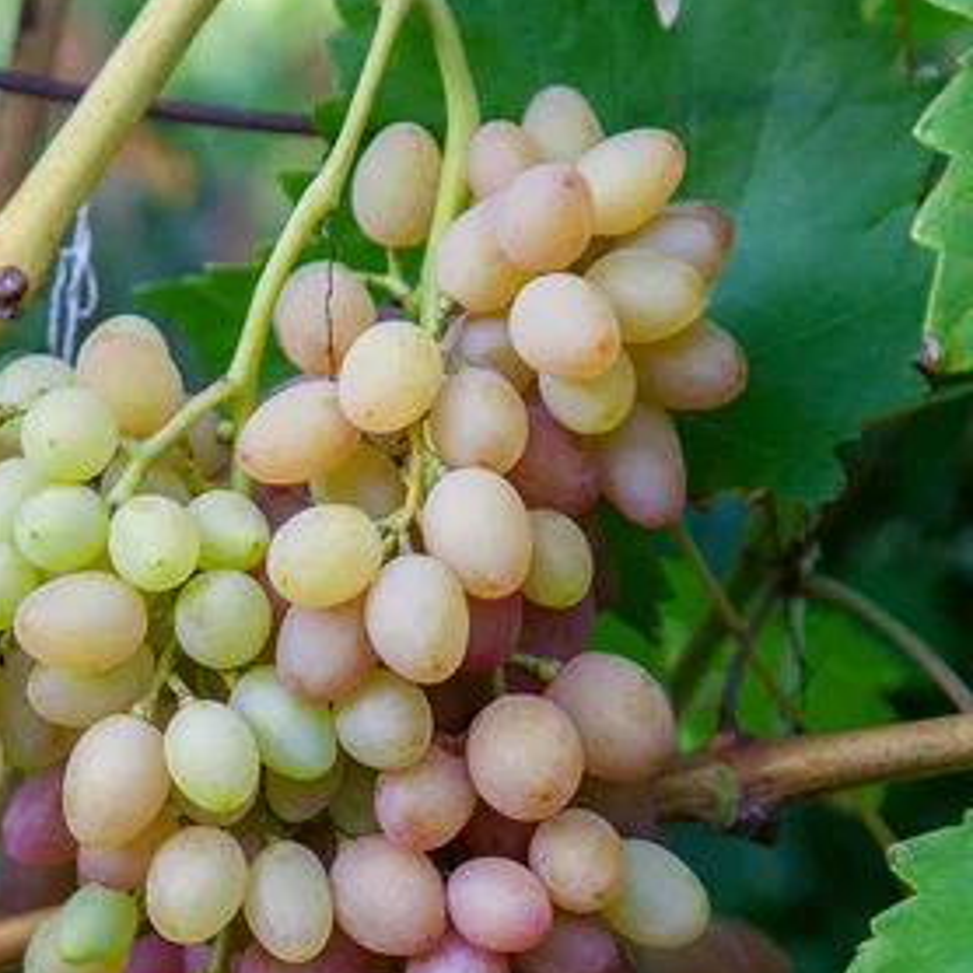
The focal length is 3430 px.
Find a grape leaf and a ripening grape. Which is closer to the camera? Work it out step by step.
Grape leaf: pixel (747, 148), depth ≈ 71.7 cm
Ripening grape: pixel (397, 187), depth ≈ 64.4 cm
Depths: 64.4 < 71.7
Closer: ripening grape
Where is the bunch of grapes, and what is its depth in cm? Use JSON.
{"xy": [348, 845], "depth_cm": 62.5}
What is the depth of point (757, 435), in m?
0.70
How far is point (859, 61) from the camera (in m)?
0.71
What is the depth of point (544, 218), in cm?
60.9
